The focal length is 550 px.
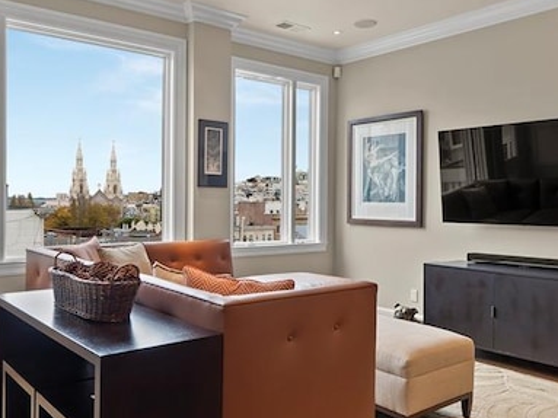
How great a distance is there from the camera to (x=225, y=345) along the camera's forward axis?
1805 millimetres

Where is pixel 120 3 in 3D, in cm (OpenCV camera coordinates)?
(-126, -163, 427)

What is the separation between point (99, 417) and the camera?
1512 mm

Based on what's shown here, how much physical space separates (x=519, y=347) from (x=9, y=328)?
3.33m

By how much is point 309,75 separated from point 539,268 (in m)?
2.95

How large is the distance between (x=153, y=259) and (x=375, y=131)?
2700mm

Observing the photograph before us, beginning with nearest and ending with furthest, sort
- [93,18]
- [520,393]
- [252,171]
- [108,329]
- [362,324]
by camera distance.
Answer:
1. [108,329]
2. [362,324]
3. [520,393]
4. [93,18]
5. [252,171]

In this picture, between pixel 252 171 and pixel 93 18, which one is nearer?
pixel 93 18

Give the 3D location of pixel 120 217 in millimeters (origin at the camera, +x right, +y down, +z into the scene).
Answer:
(-1309, 71, 4446)

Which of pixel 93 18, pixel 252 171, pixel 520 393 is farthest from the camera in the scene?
pixel 252 171

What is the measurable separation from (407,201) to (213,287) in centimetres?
351

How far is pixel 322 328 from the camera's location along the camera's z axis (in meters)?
2.09

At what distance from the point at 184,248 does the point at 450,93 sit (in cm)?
272

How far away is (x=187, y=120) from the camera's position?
473cm

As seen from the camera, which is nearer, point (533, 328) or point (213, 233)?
point (533, 328)

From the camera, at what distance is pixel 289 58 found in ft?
18.4

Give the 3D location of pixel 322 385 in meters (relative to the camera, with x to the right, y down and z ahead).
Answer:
(0.16, 0.67, 2.11)

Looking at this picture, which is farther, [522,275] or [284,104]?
[284,104]

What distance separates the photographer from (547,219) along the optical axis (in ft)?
13.9

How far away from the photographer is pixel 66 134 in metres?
4.18

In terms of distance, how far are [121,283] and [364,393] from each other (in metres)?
1.09

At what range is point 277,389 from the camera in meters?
1.96

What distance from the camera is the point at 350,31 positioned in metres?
5.22
